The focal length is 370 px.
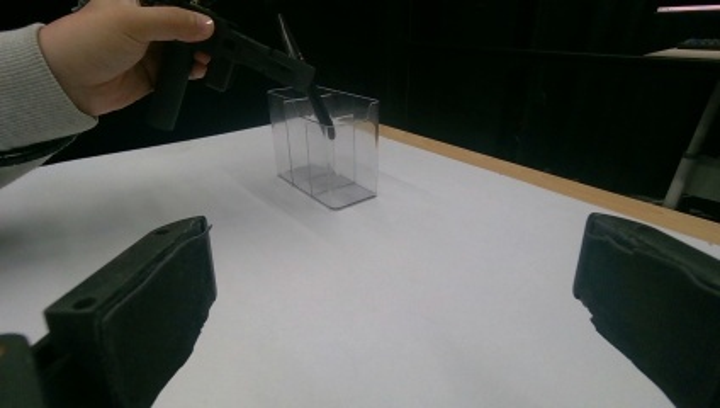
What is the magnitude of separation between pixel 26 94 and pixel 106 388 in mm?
308

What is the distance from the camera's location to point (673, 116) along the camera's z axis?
1607 millimetres

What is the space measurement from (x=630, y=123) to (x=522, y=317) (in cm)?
192.5

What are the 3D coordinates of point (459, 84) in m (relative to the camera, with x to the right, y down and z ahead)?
(0.420, -0.503, 1.549)

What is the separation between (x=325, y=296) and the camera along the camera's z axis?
0.843 feet

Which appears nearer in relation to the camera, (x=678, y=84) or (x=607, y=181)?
(x=678, y=84)

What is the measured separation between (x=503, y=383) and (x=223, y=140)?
0.519 m

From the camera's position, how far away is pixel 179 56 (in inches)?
12.34

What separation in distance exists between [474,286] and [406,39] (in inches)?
54.62

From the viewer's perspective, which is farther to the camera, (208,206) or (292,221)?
(208,206)

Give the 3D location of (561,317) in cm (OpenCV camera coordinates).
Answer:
(13.0, 7.3, 23.7)

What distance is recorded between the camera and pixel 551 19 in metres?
1.576

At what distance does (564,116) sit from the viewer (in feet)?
6.146

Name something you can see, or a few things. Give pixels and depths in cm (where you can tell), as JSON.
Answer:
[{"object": "clear box", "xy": [345, 175]}, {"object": "thin dark brush", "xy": [328, 128], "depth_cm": 33.3}]

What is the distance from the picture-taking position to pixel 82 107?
0.947ft

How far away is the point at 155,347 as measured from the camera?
6.6 centimetres

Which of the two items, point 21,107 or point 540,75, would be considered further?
point 540,75

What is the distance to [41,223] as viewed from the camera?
1.131ft
